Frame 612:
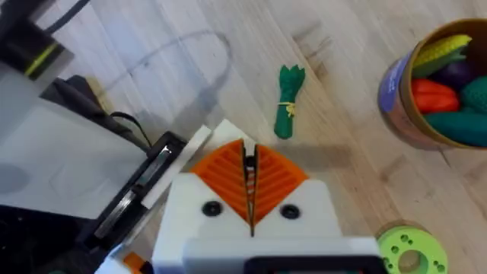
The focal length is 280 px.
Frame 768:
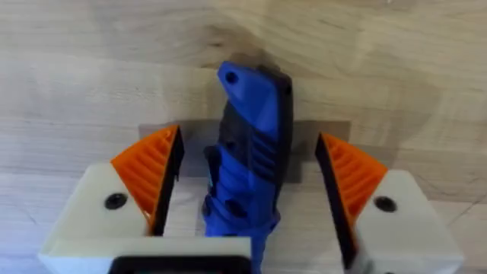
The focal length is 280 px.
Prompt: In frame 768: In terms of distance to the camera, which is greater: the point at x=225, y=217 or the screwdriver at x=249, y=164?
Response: the point at x=225, y=217

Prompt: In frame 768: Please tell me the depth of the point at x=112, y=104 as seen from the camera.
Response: 196 millimeters

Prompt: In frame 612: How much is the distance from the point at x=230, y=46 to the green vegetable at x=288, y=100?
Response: 117 millimeters

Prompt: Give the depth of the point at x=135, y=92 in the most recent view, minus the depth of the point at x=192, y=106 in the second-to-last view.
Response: -205 millimeters

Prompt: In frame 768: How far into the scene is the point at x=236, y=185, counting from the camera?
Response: 179 millimeters

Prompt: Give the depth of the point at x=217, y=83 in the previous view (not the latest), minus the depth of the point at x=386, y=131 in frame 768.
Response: 188 millimeters

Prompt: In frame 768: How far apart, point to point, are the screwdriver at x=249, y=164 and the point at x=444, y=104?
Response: 152 millimeters

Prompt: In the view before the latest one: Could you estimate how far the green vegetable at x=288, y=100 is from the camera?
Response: 372 millimeters

